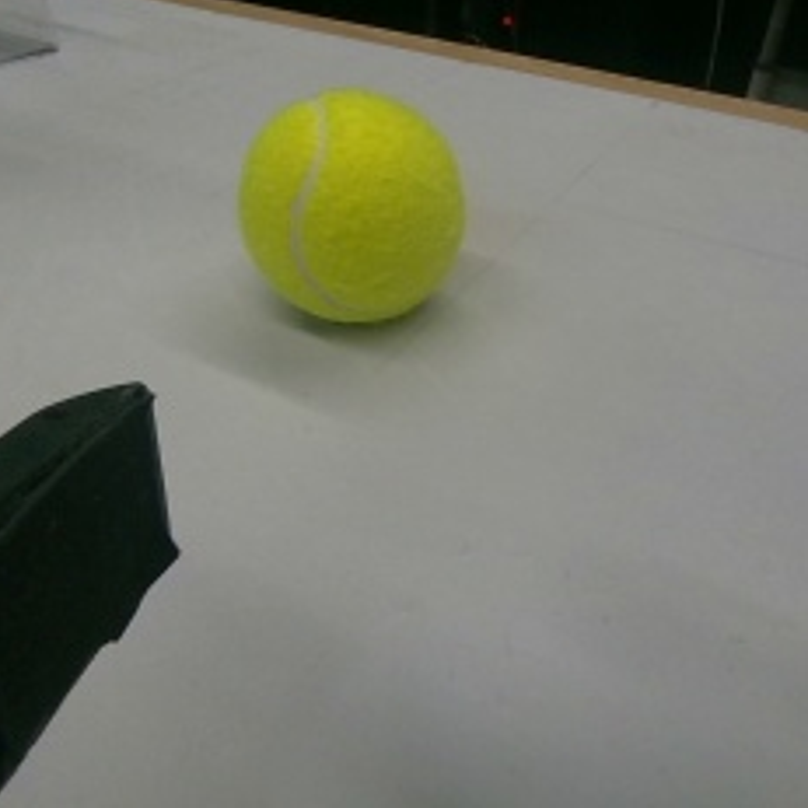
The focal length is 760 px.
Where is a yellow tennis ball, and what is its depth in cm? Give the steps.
Location: (351, 183)
Endpoints: (351, 92), (351, 320)
Apparent size = 320 - 92 = 228 px
Actual size: about 6.1 cm
Distance from the camera = focal length * actual size / apparent size = 760 * 6.1 / 228 = 20.3 cm
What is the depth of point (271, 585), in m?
0.162
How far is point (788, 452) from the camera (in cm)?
20.3
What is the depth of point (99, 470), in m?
0.073
